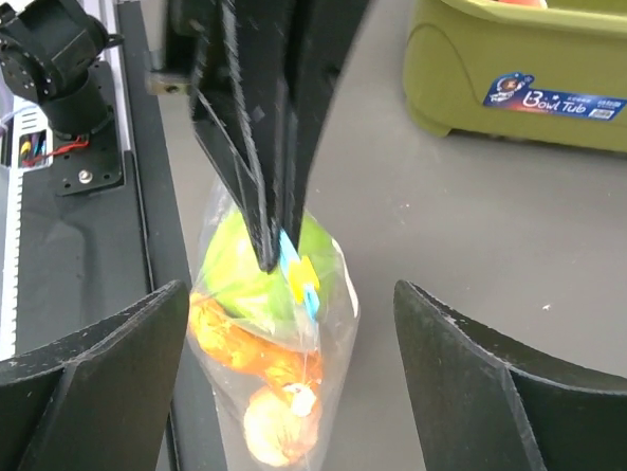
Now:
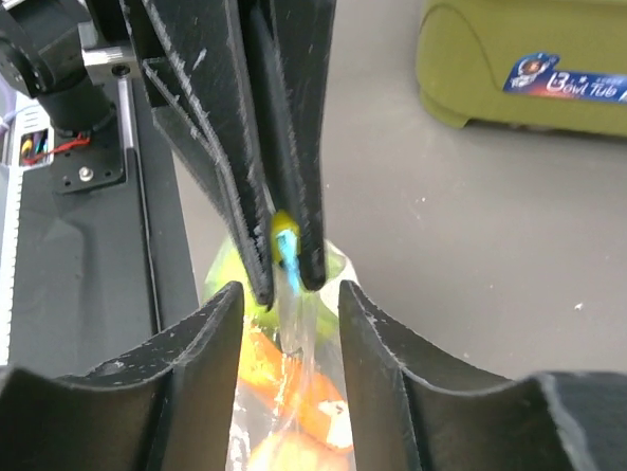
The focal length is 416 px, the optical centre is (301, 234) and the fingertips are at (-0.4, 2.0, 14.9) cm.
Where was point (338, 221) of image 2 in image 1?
[327, 224]
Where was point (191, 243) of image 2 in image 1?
[187, 244]
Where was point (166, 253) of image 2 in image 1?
[163, 253]
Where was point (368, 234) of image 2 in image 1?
[355, 236]
